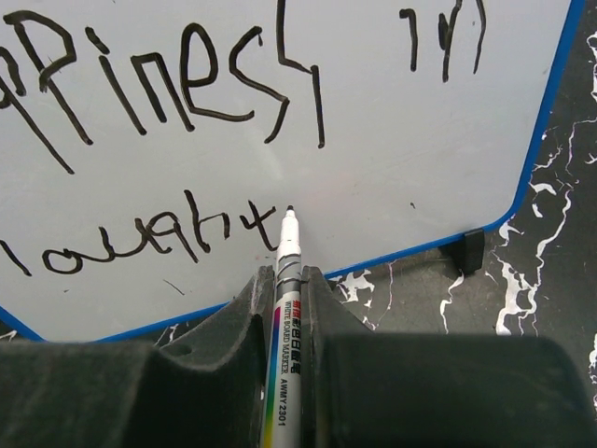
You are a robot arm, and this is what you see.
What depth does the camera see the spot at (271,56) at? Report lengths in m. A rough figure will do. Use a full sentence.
The distance between the lens and the spot at (271,56) is 0.14 m.
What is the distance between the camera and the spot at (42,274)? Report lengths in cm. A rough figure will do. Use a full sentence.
Seen from the camera, the spot at (42,274) lies at a depth of 19 cm.
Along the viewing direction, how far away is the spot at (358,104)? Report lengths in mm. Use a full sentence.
In this image, the depth of the spot at (358,104) is roughly 160 mm.
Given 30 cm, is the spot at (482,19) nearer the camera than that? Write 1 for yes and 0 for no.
1
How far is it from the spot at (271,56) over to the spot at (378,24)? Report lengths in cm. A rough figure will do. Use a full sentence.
Measured point to point, the spot at (271,56) and the spot at (378,24) are 4 cm apart.
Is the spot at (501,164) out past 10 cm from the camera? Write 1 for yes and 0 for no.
1
